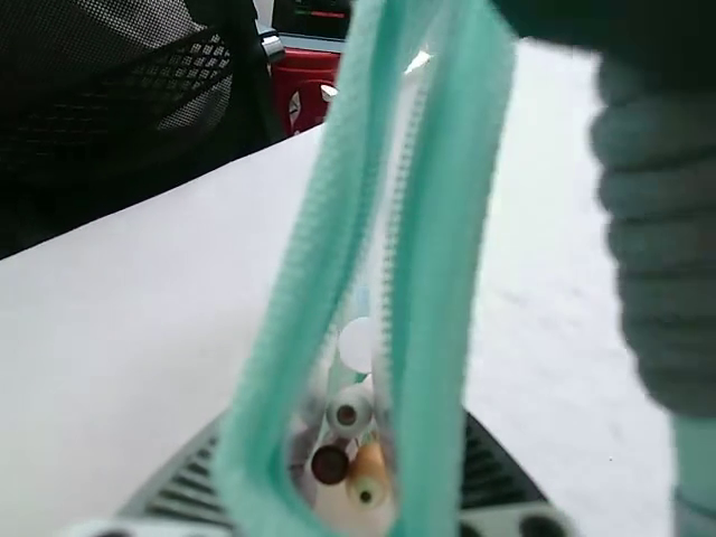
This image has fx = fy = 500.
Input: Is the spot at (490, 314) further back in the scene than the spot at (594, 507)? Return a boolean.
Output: true
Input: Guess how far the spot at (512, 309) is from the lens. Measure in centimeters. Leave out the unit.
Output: 27.9
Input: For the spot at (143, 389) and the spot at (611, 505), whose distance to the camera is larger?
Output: spot at (143, 389)
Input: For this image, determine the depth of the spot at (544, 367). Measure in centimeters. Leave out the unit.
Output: 25.7
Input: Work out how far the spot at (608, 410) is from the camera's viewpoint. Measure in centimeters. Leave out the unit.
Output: 24.0
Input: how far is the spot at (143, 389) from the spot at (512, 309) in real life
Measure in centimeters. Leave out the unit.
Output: 21.4
